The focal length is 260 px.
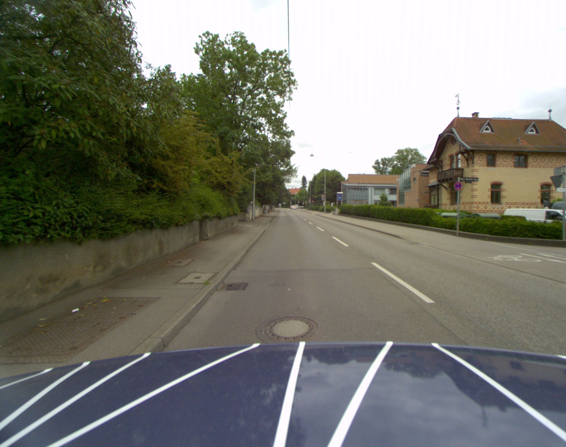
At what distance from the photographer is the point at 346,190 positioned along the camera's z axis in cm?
5960

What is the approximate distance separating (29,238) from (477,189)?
2945 cm

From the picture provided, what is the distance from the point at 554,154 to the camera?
22.8m

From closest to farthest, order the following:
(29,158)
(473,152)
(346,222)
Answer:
1. (29,158)
2. (346,222)
3. (473,152)

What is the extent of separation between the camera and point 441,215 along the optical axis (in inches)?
593

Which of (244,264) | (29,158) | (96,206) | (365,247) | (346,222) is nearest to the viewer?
(29,158)

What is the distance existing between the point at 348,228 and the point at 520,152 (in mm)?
22070

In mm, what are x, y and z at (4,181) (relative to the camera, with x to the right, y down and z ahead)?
(-3876, -589, 3916)

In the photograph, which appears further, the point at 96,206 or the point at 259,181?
the point at 259,181

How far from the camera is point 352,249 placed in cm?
836

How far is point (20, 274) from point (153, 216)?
112 inches

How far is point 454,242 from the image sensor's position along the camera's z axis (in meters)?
10.1

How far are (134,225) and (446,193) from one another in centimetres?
3063

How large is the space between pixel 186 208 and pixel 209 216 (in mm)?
2880

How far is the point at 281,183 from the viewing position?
3687cm

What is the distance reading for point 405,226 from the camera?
1548 cm

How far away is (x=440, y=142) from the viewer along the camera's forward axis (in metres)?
27.5

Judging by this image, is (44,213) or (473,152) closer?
(44,213)

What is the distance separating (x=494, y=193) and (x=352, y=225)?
17530 millimetres

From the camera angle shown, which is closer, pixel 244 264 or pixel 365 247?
pixel 244 264

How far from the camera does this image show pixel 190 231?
9.33 meters

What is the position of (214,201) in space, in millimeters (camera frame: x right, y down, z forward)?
(-3157, -1032, 12347)

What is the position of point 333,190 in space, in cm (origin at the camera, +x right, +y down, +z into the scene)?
(1327, -874, 6637)
